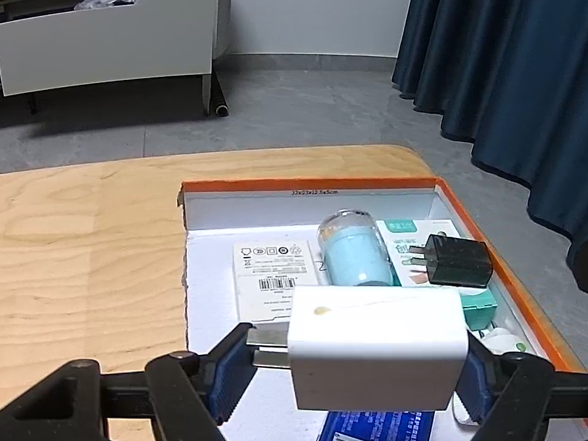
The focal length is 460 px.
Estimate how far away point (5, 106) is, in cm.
99.6
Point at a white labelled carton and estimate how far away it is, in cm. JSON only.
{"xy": [274, 273], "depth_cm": 27.2}
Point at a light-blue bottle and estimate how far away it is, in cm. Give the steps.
Position in the image: (357, 254)
Edges: (323, 262), (383, 242)
Size in pixels = sqrt((383 - 323)^2 + (262 - 242)^2) = 63 px
True size ≈ 3.9 cm
Depth = focal length * true size / size in pixels = 460 * 3.9 / 63 = 28.5 cm
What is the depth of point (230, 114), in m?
1.135
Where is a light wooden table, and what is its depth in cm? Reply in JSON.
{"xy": [15, 270], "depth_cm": 25.5}
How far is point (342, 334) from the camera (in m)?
0.110
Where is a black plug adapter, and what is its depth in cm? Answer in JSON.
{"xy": [458, 261], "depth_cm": 26.9}
